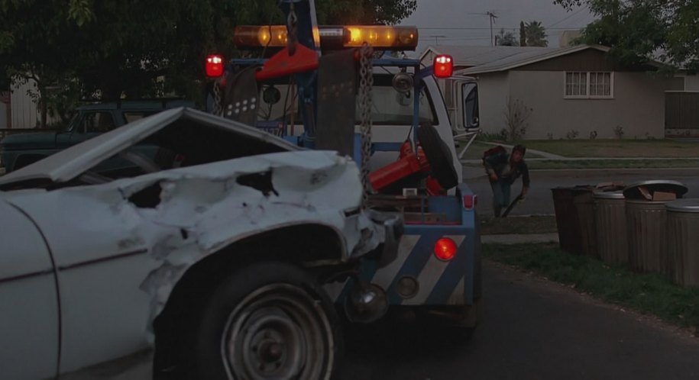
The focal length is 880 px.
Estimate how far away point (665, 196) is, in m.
9.312
